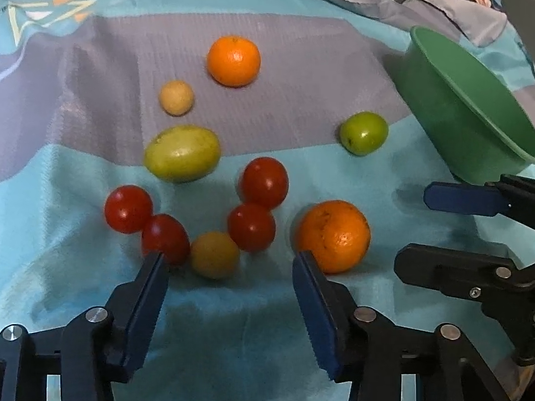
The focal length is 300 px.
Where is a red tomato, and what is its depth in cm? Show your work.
Position in the image: (249, 224)
Opposite edges: (237, 206), (267, 247)
Apparent span = √((267 − 237)² + (247 − 206)²) = 51 px
Actual span ≈ 2.7 cm
Depth = focal length × actual span / apparent span = 300 × 2.7 / 51 = 15.9 cm
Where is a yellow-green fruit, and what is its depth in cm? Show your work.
Position in the image: (184, 153)
Opposite edges: (145, 153), (220, 153)
Apparent span = 220 − 145 = 75 px
Actual span ≈ 4.5 cm
Depth = focal length × actual span / apparent span = 300 × 4.5 / 75 = 18.0 cm
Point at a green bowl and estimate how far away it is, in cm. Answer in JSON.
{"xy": [472, 118], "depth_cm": 18.5}
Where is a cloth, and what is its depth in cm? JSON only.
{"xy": [15, 107], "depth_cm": 19.4}
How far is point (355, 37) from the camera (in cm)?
29.7
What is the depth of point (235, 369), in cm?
11.6
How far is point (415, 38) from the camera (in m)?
0.227
